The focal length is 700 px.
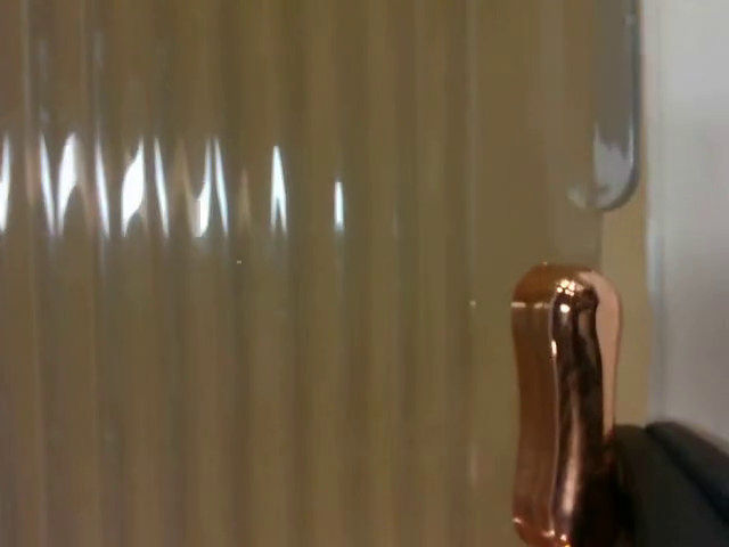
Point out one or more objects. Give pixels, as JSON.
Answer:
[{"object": "copper-coloured handle", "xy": [563, 403]}, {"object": "ribbed lid", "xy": [285, 318]}]

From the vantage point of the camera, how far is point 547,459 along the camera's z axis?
0.408 feet
